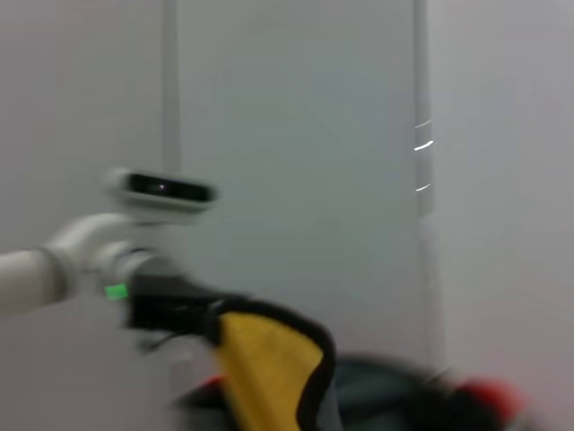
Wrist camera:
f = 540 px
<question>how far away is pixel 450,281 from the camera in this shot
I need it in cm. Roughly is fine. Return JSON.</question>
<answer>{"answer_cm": 82}</answer>
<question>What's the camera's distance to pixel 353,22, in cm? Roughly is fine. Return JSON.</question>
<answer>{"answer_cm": 81}</answer>
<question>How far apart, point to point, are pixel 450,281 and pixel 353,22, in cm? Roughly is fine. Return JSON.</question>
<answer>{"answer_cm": 41}</answer>
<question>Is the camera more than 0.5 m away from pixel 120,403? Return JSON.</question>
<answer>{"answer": true}</answer>
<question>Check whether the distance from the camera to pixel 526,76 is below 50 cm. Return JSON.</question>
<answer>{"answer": false}</answer>
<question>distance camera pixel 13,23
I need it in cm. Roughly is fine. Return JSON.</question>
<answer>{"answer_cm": 70}</answer>
